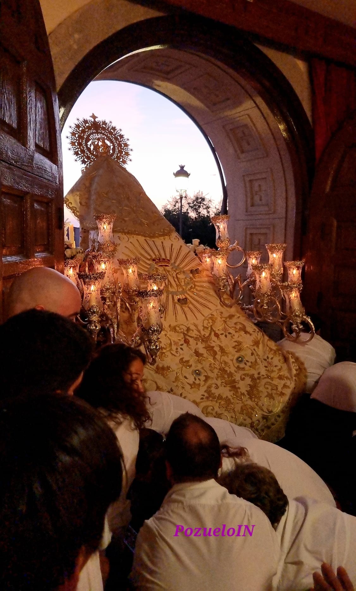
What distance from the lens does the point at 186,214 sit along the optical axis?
23.2 ft

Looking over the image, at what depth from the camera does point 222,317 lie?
11.1ft

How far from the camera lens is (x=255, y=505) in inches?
54.7

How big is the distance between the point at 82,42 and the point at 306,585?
148 inches

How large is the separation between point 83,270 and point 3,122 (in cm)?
143

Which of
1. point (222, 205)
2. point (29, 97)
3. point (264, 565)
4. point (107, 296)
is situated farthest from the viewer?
point (222, 205)

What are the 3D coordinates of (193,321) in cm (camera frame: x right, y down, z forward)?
(12, 22, 326)

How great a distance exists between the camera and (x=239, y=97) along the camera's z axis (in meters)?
4.71

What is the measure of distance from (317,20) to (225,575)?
5.26 meters

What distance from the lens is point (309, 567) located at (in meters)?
1.36

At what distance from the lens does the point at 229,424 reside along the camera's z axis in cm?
249

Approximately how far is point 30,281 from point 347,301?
12.7 feet

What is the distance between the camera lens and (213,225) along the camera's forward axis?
22.5ft

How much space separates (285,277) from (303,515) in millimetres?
3868

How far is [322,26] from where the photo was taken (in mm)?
4469

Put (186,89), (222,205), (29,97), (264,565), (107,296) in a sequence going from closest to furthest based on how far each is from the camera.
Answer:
1. (264,565)
2. (29,97)
3. (107,296)
4. (186,89)
5. (222,205)

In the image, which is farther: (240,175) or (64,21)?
(240,175)

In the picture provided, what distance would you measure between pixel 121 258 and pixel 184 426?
192 centimetres

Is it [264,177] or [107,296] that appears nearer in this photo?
[107,296]

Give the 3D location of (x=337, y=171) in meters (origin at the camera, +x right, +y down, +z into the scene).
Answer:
(1.78, -1.38, 4.43)

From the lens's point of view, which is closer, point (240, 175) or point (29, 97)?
point (29, 97)

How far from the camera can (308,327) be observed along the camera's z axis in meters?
3.92

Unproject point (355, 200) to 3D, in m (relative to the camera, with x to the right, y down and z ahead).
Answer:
(1.91, -1.02, 4.28)
